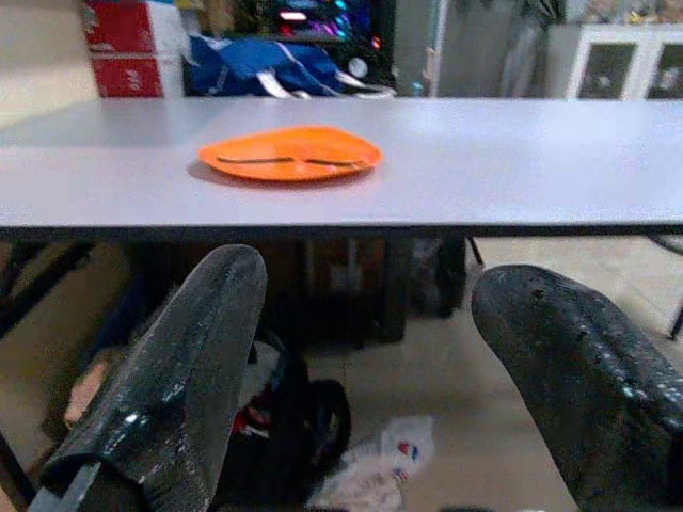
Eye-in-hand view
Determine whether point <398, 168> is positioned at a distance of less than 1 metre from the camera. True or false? true
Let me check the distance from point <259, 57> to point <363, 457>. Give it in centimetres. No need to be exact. 93 centimetres
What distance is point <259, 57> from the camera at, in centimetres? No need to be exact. 102 centimetres
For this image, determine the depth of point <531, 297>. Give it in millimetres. 80 millimetres
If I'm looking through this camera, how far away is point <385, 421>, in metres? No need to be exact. 0.99 metres
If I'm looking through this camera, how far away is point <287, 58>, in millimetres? 1043 millimetres
